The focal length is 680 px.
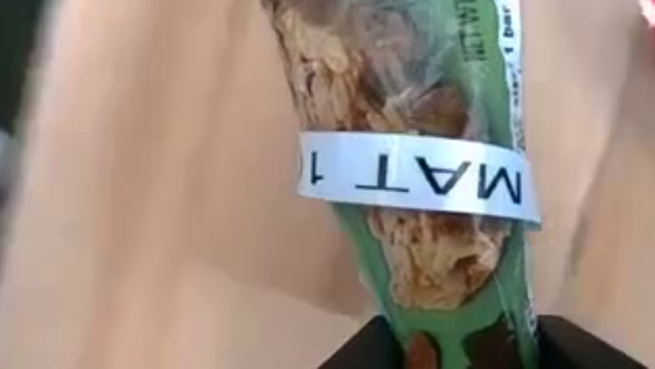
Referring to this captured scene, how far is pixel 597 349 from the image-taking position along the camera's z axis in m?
0.08

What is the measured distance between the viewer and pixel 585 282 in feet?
0.37

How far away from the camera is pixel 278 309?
13.2cm

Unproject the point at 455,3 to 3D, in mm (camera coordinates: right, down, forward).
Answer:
(16, -22, 84)

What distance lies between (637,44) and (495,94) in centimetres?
4.6

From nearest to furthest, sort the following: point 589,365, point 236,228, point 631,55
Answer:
1. point 589,365
2. point 631,55
3. point 236,228

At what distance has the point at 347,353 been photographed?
87mm

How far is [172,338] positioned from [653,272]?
0.306 ft

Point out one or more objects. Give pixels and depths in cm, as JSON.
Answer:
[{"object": "wrapper", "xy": [468, 365], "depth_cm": 8.4}, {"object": "green-and-orange bar", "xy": [424, 119], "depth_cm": 8.4}]

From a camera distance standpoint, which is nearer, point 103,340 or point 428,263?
point 428,263

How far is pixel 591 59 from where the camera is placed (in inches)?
4.55

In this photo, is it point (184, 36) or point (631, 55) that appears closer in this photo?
point (631, 55)

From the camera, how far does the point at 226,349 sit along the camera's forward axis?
13.5 centimetres

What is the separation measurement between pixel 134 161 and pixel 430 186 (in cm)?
8.2

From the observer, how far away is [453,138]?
0.08 metres

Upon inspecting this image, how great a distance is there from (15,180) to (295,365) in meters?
0.08

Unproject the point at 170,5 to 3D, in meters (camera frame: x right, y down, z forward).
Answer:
(-0.032, -0.037, 0.146)

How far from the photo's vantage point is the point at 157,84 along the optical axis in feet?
0.48
